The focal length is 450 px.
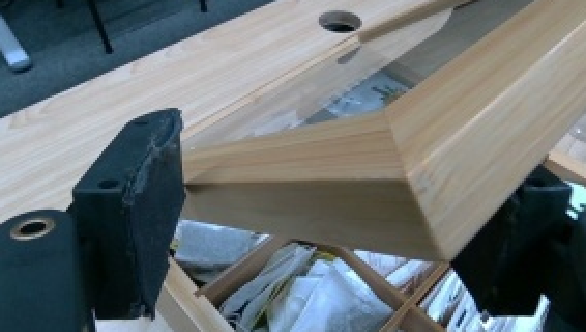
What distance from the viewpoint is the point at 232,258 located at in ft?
0.762

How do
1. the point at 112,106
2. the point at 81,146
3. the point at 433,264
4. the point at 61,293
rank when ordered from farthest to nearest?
the point at 112,106
the point at 81,146
the point at 433,264
the point at 61,293

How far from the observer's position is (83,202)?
7.5 cm

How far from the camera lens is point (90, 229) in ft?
0.252

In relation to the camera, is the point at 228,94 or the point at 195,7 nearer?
the point at 228,94

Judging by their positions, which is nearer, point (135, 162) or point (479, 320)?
point (135, 162)

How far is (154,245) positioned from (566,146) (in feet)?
1.309

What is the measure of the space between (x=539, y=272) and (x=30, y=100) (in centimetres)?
164.3

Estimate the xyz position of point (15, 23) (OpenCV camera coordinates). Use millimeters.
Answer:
(-1127, -575, 1745)

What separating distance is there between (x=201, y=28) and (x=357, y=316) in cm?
171.8

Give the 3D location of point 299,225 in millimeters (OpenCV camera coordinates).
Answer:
(1, 12, 92)

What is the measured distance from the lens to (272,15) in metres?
0.524

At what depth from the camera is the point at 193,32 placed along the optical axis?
1749 mm

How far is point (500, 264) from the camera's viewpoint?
0.082m

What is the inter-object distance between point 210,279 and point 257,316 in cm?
3.2

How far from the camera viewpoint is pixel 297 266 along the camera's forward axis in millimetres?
226

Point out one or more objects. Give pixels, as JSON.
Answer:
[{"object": "tea box lid", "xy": [456, 125]}]

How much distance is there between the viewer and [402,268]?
233 millimetres
